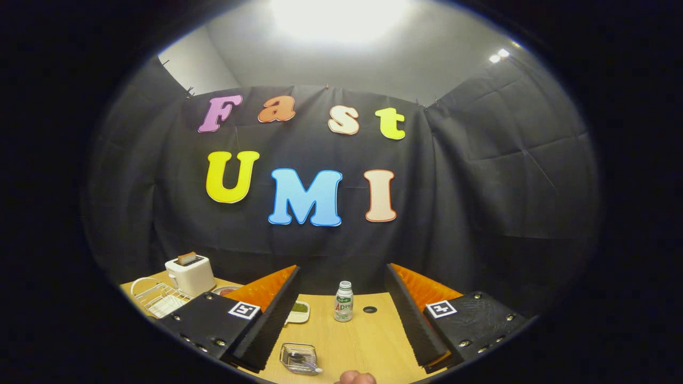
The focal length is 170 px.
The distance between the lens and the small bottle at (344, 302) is 449 millimetres.
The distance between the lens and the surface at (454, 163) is 785 millimetres.
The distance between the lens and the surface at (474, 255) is 604 millimetres.
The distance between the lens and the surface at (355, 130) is 893 millimetres.
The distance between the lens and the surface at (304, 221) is 804 millimetres.
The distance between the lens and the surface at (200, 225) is 688 millimetres.
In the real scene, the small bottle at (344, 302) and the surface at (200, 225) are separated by 835 millimetres, point to point.
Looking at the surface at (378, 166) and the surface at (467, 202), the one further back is the surface at (378, 166).
